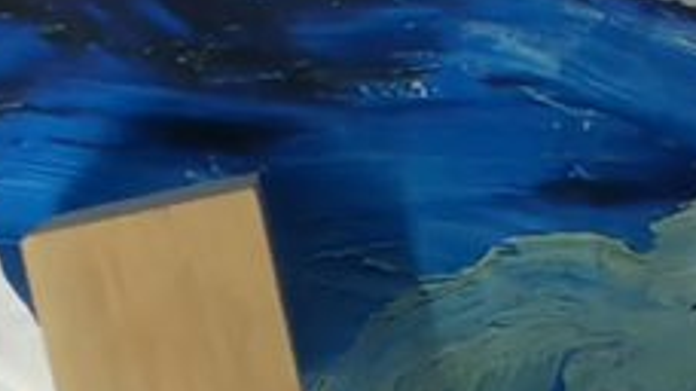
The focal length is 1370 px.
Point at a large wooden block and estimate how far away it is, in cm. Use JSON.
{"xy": [157, 291], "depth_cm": 33.1}
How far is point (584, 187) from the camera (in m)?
0.388
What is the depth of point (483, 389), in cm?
39.4
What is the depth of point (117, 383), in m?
0.334
